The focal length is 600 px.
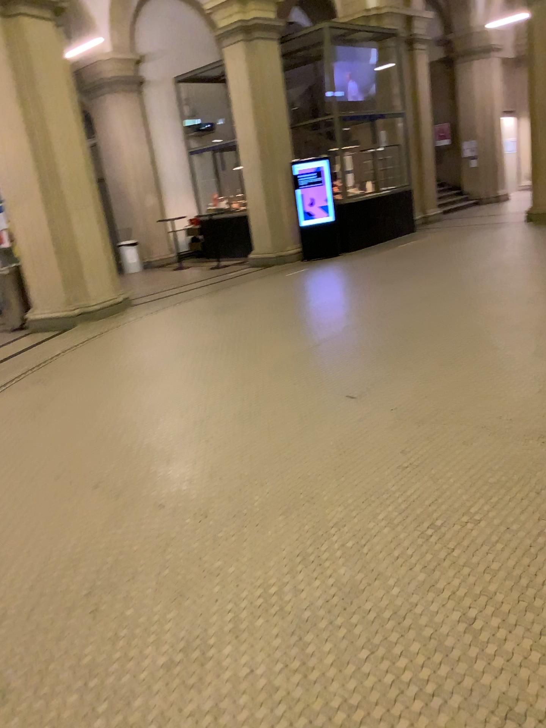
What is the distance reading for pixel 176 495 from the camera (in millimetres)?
3180

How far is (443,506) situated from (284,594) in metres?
0.86

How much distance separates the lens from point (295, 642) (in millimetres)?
2020

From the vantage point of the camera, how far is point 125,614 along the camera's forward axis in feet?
7.55

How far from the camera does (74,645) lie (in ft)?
7.17

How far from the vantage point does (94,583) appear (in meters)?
2.53

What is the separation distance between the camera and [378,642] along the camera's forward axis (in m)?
1.96

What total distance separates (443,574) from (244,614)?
748mm

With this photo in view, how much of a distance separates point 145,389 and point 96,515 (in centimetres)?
193

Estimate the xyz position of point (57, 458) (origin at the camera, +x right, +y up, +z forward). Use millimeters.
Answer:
(-1391, -660, 3908)

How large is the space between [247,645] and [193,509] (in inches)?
40.9

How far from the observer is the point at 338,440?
3514 mm

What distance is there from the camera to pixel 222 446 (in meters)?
3.69

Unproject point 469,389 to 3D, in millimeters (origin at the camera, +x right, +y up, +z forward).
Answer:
(1283, -218, 3918)

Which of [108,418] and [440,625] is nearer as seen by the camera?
[440,625]

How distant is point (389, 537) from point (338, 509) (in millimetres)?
340

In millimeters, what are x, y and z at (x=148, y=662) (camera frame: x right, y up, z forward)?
(-418, -1035, 2037)

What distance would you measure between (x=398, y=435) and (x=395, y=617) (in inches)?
58.9

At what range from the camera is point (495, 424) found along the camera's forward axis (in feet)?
11.1
